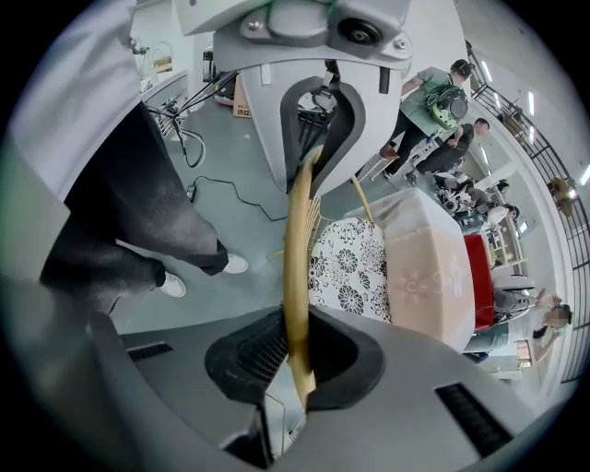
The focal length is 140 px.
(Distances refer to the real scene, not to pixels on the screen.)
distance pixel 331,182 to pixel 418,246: 43.5cm
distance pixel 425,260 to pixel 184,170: 145.7cm
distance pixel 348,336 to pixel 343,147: 11.3cm
